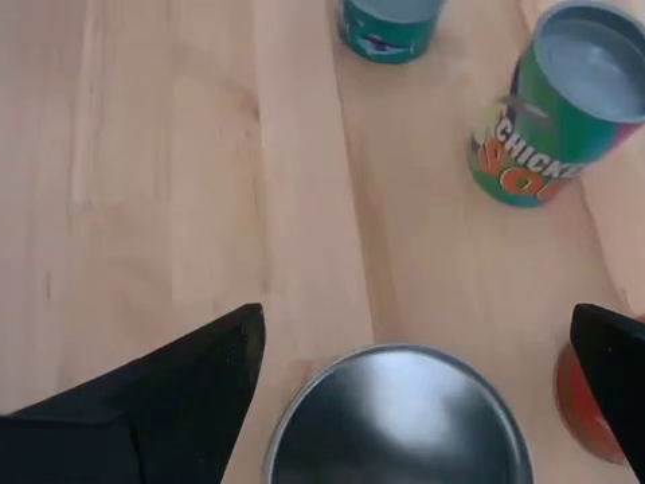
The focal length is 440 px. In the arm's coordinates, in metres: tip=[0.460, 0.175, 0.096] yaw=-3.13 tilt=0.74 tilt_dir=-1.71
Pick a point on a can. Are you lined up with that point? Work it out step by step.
Can: at (591, 88)
Spot straight below the gripper: (377, 364)
Error right in the picture: about 0.082 m
Error up in the picture: about 0.106 m
Picture right, in the arm's axes = (cos(yaw), sin(yaw)) = (cos(-3.13), sin(-3.13)) = (-1.000, -0.012)
Picture up, in the arm's axes = (-sin(yaw), cos(yaw)) = (0.012, -1.000)
Move = error right * picture right + error up * picture up = 0.082 * (-1.000, -0.012) + 0.106 * (0.012, -1.000) = (-0.081, -0.107) m
Target = tip + move = (0.460, 0.175) + (-0.081, -0.107) = (0.379, 0.068) m
Distance to move = sqrt((-0.081)^2 + (-0.107)^2) = 0.134 m
Lined up (within 0.02 m)? 0.134 >= 0.02, so no
